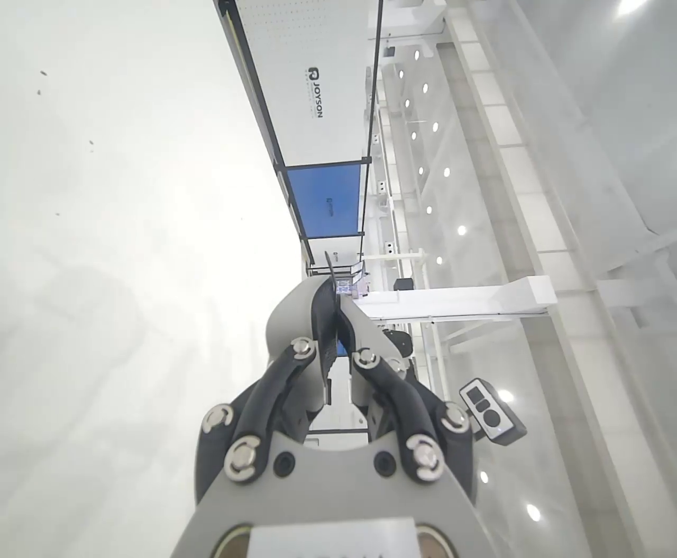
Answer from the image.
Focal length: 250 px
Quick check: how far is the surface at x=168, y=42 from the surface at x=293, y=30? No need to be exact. ~204 cm
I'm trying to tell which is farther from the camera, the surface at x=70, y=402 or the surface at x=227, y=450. the surface at x=70, y=402
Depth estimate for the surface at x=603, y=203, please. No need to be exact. ~264 cm
